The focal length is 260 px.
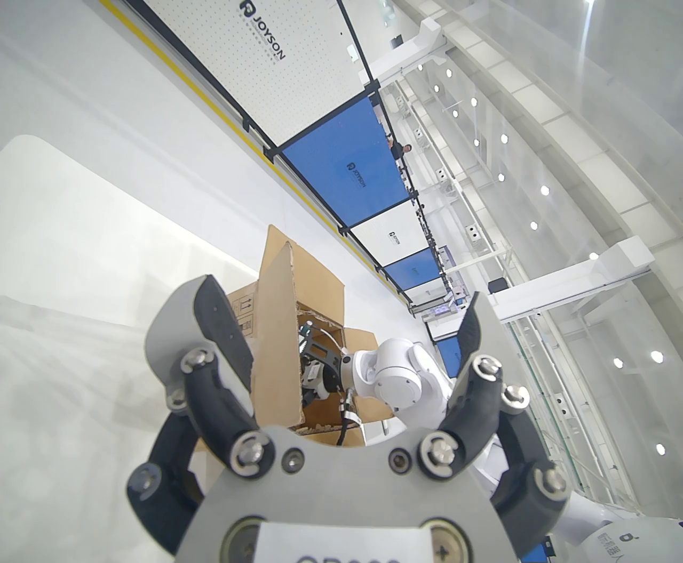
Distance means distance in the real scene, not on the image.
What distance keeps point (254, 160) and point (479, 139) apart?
23.231 ft

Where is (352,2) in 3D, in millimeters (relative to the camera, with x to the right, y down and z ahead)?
(103, -5659, 4764)

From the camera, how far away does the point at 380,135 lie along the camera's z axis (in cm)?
246.4

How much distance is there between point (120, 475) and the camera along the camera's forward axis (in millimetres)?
290

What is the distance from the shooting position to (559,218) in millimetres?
5562

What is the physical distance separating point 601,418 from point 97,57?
999.2 centimetres

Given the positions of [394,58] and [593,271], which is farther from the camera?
[394,58]

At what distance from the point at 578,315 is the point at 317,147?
26.109 ft

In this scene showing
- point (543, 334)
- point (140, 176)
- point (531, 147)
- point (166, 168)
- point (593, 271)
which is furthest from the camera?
point (543, 334)

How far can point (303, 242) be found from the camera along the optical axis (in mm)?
2465

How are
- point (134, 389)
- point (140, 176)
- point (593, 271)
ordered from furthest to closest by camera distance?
point (593, 271), point (140, 176), point (134, 389)

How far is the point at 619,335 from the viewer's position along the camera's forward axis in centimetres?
524.3

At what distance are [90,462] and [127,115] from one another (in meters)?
1.596

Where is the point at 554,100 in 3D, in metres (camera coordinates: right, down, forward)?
(4.395, -3.867, 5.008)

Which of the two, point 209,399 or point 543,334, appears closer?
point 209,399

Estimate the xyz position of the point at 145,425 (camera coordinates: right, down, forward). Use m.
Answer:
(-0.283, 0.201, 0.339)

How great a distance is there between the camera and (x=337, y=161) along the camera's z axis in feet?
8.650

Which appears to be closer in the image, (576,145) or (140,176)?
(140,176)

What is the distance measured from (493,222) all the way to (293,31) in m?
6.968

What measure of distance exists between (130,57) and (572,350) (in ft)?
30.233

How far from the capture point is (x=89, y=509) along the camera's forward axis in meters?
0.251

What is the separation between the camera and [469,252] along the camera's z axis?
6.956m

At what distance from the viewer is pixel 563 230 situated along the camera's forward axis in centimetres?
554.8
